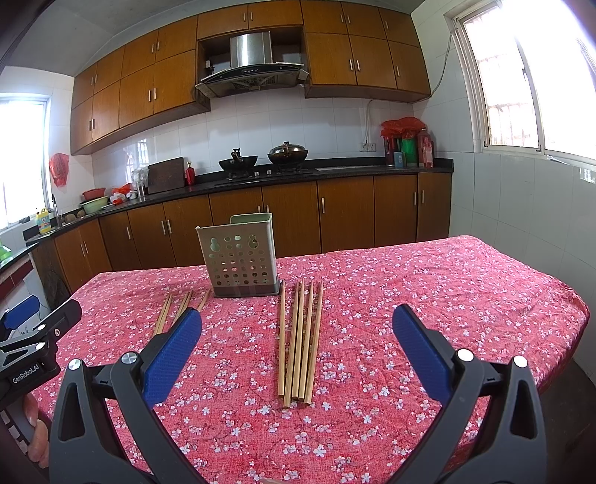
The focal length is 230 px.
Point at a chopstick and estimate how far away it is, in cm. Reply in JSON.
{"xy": [311, 289], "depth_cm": 41.4}
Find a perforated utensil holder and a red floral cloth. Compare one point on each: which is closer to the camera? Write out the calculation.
Perforated utensil holder: pixel (238, 251), depth ~ 38.4 cm
Red floral cloth: pixel (371, 410), depth ~ 17.9 cm
Depths: 17.9 < 38.4
Closer to the camera: red floral cloth
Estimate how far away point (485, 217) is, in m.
1.235
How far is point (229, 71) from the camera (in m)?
1.298
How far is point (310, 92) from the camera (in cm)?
163.9
